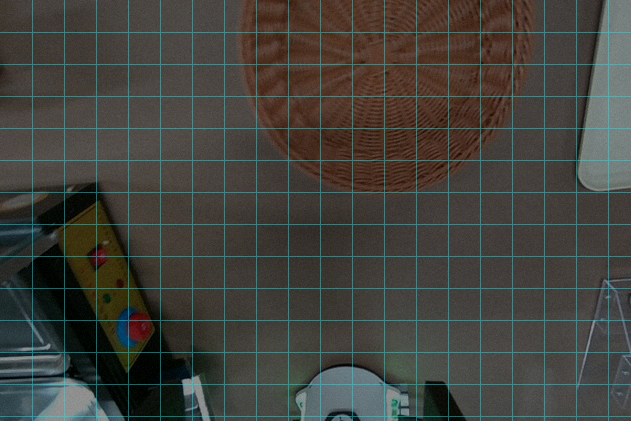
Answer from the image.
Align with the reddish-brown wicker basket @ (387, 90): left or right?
right

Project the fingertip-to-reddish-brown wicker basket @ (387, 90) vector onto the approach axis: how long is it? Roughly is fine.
335mm

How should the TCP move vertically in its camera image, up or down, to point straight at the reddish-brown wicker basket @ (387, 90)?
up

